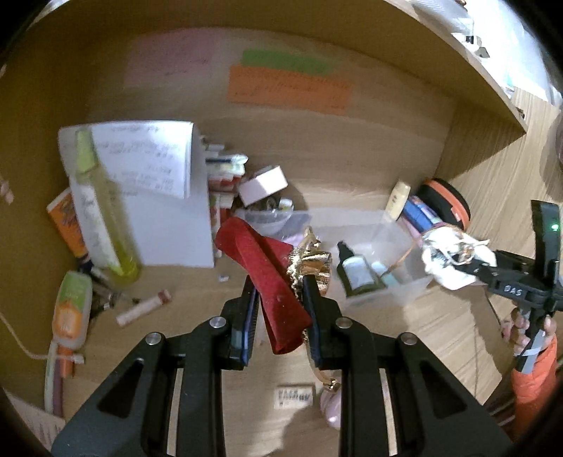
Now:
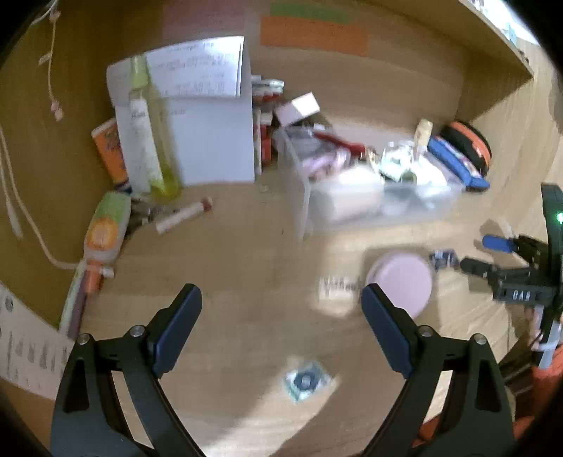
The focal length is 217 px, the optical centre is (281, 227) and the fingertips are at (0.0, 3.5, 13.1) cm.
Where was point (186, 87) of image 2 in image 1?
[133, 176]
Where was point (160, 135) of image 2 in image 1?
[113, 218]
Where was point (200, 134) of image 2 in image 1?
[154, 219]
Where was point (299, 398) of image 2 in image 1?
out of view
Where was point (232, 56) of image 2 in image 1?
[179, 149]
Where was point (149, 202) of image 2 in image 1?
[109, 283]
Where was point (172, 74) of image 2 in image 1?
[118, 158]
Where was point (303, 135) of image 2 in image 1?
[265, 218]
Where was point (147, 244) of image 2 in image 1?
[110, 335]
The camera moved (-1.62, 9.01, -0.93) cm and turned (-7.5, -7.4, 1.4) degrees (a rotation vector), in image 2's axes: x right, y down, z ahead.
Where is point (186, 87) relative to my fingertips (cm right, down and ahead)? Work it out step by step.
Same point in image 1: (133, 176)
Lens distortion: too large to triangulate
Depth by eye ≈ 19.2 cm
Right of the camera ≈ -10.9 cm
Down from the camera ≈ -16.1 cm
From the fingertips = (right, down, depth) − fingertips = (-10.9, -16.1, 19.2) − (0.0, 3.5, 13.1) = (-10.9, -19.6, 6.1) cm
If I closed now, would that point be between the fingertips? no
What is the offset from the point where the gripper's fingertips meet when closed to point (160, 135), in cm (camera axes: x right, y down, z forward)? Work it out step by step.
Same point in image 1: (113, 218)
Lens distortion: too large to triangulate
Depth by eye ≈ 23.5 cm
Right of the camera ≈ -16.0 cm
Down from the camera ≈ -12.2 cm
From the fingertips = (right, down, depth) − fingertips = (-16.0, -12.2, 23.5) − (0.0, 3.5, 13.1) = (-16.0, -15.7, 10.4) cm
If I closed now, would that point be between the fingertips? no
